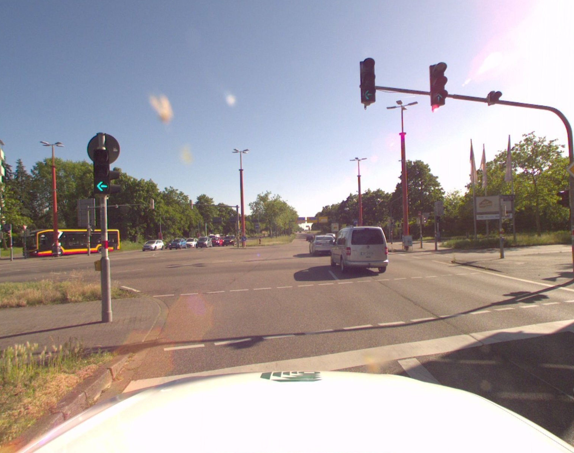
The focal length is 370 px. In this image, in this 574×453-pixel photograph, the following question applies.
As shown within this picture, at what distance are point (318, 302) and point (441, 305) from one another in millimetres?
2592

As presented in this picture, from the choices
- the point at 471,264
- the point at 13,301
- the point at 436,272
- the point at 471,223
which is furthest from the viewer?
the point at 471,223

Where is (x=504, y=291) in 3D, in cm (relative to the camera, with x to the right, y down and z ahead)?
(563, 167, 945)

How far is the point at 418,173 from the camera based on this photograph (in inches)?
2555

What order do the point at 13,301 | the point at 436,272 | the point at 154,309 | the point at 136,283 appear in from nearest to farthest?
the point at 154,309, the point at 13,301, the point at 136,283, the point at 436,272

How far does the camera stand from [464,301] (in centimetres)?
810

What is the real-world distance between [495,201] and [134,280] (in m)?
32.8

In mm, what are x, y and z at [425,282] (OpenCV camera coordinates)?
(4320, 1725, 11318)

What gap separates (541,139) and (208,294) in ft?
129

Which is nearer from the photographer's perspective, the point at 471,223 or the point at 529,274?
the point at 529,274

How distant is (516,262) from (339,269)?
8.47m

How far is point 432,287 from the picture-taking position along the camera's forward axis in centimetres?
1032

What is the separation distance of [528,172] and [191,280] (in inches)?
1419

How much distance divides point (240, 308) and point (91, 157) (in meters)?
4.19

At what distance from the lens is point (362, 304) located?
795 cm

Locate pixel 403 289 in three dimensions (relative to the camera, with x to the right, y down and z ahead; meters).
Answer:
(3.20, 1.71, 9.98)

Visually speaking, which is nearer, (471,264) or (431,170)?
(471,264)

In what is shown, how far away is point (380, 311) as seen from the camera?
7154 mm

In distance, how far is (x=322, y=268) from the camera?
16.3m

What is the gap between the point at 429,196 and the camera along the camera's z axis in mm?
61866

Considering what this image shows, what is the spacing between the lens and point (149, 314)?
7346 mm

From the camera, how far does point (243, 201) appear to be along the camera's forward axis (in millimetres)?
48338

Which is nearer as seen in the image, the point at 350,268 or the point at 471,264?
the point at 350,268
